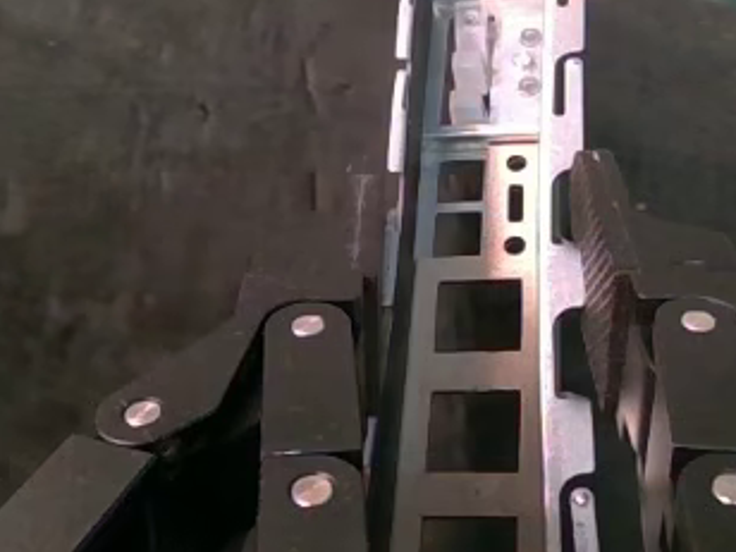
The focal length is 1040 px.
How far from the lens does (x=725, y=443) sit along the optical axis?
9.9 cm

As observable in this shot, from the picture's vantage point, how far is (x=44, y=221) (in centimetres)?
17.2

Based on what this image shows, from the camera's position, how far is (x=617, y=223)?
143 mm

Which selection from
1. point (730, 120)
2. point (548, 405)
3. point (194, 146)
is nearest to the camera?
point (548, 405)

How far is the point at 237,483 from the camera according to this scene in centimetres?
11.8

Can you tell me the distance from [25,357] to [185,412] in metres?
0.061

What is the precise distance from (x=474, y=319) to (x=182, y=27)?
8.3cm

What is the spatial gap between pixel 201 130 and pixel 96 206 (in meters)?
0.025

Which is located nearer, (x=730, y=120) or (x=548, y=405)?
(x=548, y=405)

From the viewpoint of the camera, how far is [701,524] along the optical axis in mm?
90

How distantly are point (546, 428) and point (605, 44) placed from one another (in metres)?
0.129

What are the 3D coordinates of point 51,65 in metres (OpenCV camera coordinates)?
(-0.056, -0.037, 0.183)

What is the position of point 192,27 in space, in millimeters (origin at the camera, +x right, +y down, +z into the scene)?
(-34, -48, 199)

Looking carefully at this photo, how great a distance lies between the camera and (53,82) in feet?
0.598

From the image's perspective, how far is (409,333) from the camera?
0.157m

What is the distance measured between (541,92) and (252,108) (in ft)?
0.183

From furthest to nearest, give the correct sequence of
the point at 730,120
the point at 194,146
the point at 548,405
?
the point at 730,120
the point at 194,146
the point at 548,405

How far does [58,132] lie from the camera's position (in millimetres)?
179

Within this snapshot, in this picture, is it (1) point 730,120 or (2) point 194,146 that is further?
(1) point 730,120

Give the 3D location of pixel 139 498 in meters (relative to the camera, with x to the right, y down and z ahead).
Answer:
(-0.022, 0.021, 0.102)

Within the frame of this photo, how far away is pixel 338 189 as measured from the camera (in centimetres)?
19.7

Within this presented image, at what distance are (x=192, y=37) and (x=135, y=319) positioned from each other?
5.9 cm
